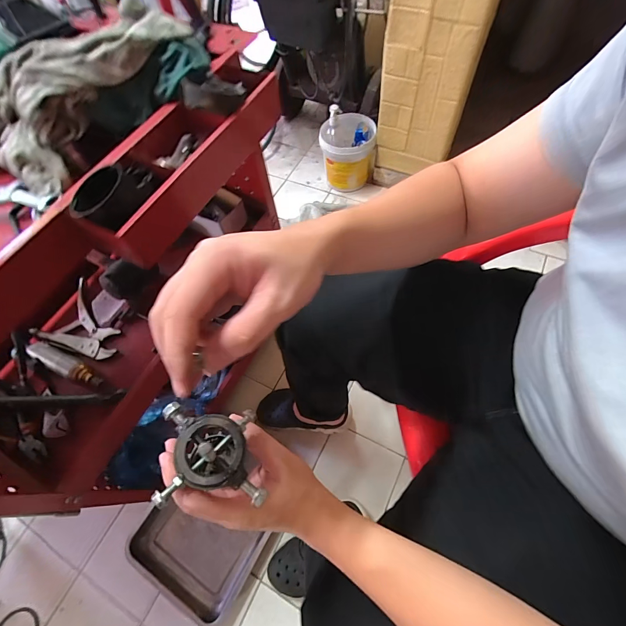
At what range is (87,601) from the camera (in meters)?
0.702

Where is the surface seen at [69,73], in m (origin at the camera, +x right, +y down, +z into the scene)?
(-0.272, -0.265, 0.362)

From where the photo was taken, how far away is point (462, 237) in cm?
35.1

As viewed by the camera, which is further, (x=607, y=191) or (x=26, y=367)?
(x=26, y=367)

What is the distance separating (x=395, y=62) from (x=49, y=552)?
1521 mm

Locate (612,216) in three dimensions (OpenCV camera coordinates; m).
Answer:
(0.194, -0.062, 0.217)

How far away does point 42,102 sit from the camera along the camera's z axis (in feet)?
1.180

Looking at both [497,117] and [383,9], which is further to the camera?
[497,117]

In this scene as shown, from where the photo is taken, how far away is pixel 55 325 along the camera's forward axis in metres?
0.653

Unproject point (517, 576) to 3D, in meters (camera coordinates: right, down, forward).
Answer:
(0.177, 0.229, 0.279)

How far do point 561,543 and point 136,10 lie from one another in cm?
70.5

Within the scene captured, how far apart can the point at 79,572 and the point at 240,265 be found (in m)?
0.975

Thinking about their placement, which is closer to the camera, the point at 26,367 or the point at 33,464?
the point at 33,464

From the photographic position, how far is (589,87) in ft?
0.749

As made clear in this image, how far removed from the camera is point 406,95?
37.79 inches

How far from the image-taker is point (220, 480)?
0.216 metres

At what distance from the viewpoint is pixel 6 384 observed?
604 mm

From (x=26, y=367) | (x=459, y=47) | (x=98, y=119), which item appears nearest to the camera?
(x=98, y=119)

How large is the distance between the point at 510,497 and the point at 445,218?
0.935 feet

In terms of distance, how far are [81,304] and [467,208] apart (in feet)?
2.365

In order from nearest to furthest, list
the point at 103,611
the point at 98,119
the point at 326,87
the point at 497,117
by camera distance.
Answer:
the point at 98,119
the point at 103,611
the point at 326,87
the point at 497,117

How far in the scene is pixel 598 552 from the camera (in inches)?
10.51

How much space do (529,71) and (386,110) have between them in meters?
0.845
